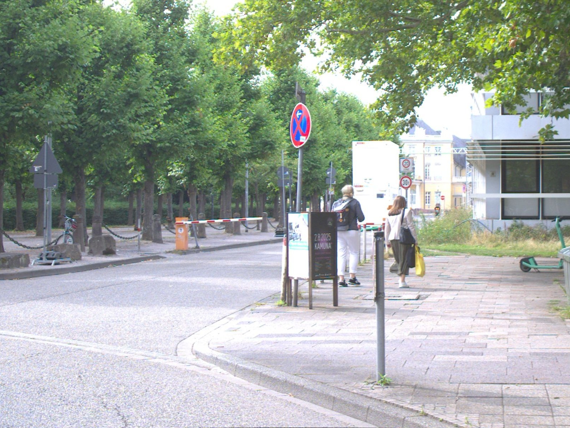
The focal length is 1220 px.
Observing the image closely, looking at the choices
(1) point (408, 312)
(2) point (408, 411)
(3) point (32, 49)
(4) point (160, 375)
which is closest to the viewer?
(2) point (408, 411)

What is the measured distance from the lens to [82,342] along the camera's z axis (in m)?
12.8

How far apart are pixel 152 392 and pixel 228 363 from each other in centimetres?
123

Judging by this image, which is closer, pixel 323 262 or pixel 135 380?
pixel 135 380

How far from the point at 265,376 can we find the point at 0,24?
24.0 metres

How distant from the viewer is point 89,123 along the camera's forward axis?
125ft

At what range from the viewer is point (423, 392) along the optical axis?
8602 mm

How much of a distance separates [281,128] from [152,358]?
48125 millimetres

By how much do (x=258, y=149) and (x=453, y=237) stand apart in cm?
1718

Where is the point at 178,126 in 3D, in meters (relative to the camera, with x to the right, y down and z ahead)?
(-3.93, -3.21, 44.99)

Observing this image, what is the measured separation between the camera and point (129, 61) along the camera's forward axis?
128ft

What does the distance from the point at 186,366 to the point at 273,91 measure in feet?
165

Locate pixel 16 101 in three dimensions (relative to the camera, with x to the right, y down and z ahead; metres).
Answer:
(-6.90, -2.88, 31.37)

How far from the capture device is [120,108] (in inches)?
1510

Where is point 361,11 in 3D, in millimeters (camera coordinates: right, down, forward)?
(1514, -3997, 24285)

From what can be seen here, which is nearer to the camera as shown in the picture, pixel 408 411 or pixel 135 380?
pixel 408 411

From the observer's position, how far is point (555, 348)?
11316 millimetres

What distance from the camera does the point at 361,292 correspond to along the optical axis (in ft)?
64.0

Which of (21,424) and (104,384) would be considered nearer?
(21,424)

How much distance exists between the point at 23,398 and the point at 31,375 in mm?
1111

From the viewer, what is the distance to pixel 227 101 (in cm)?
5264

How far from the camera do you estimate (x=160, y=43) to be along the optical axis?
3972 centimetres

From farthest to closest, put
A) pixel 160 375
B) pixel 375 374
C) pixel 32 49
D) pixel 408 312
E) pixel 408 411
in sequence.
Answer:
1. pixel 32 49
2. pixel 408 312
3. pixel 160 375
4. pixel 375 374
5. pixel 408 411
